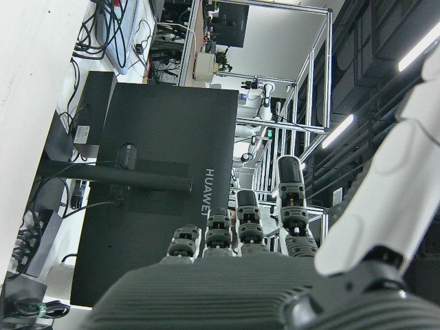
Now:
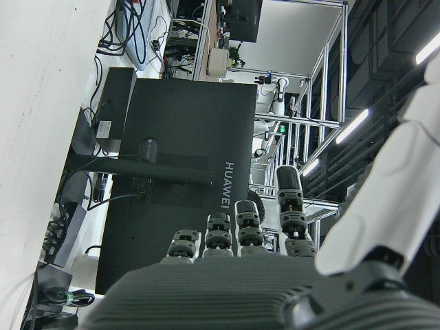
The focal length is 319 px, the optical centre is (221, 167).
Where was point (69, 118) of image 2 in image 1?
[42, 124]
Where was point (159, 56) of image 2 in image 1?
[143, 60]
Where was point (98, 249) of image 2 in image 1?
[74, 258]
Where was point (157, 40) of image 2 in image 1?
[140, 44]
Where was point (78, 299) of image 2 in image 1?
[51, 310]
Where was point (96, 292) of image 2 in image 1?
[71, 303]
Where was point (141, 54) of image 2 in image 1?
[121, 58]
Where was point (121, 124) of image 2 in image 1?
[99, 130]
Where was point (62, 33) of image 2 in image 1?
[33, 36]
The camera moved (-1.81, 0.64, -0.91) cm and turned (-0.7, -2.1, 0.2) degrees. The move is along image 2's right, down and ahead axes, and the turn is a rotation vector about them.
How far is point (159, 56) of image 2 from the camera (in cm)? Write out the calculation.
In image 1: (143, 60)
Lens distortion: small
With the camera's turn undone = (143, 60) rotated by (0.7, 2.1, -0.2) degrees = (155, 57)
Disparity in x = 155 − 159 = -4 px, too small to triangulate
Estimated depth ≈ 128.6 cm
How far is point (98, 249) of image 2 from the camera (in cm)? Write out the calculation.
In image 1: (74, 258)
Lens distortion: small
With the camera's turn undone = (74, 258) rotated by (0.7, 2.1, -0.2) degrees = (89, 253)
Disparity in x = 89 − 98 = -9 px, too small to triangulate
Estimated depth ≈ 89.7 cm
